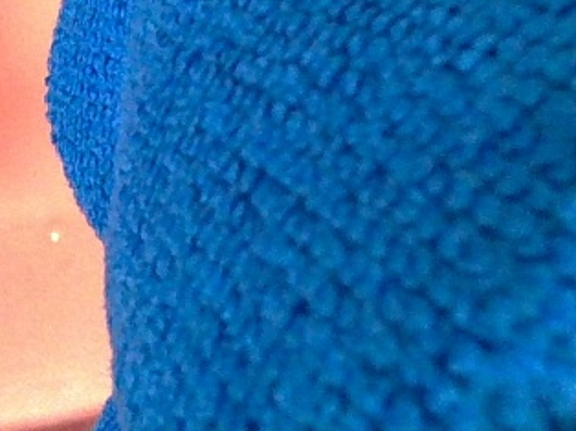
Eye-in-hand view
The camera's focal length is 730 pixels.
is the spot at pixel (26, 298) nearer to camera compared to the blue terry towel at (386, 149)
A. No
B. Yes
A. No
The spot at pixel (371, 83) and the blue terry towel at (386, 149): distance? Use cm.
0.6 cm
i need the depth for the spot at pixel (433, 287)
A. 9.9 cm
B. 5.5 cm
B. 5.5 cm
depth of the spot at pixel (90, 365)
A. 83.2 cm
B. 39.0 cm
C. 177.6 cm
B. 39.0 cm
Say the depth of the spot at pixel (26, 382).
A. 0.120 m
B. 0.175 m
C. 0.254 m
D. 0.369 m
D. 0.369 m
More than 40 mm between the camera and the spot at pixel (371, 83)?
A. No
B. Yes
B. Yes
